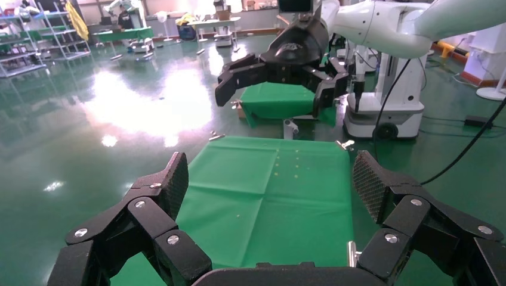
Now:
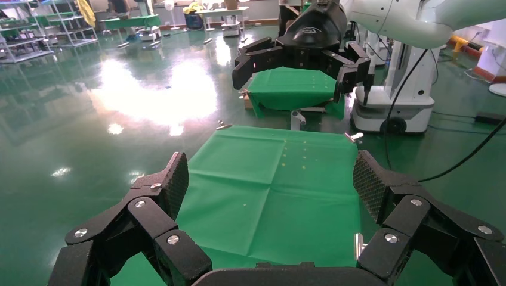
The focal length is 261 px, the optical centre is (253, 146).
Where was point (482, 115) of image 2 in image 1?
[471, 119]
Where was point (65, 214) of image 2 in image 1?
[58, 229]
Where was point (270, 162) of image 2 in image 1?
[263, 172]
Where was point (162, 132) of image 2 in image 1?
[156, 143]
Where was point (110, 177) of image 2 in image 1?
[104, 190]
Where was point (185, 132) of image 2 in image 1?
[179, 143]
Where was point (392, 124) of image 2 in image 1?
[384, 130]
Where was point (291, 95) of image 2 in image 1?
[283, 103]
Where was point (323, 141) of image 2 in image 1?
[315, 149]
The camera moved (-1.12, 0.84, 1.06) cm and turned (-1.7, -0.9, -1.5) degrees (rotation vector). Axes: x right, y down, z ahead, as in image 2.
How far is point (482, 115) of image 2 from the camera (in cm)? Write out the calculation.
In image 1: (471, 119)
Lens distortion: small
Without the rotation = (471, 119) rotated by (1.7, 0.9, 1.5) degrees = (480, 117)
Shift in x = 480 − 482 = -2 px, too small to triangulate
Estimated depth ≈ 217.3 cm
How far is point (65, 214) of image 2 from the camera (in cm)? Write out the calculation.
In image 1: (58, 229)
Lens distortion: small
Without the rotation = (58, 229) rotated by (1.7, 0.9, 1.5) degrees = (64, 215)
Shift in x = 64 − 65 = -1 px, too small to triangulate
Estimated depth ≈ 159.7 cm
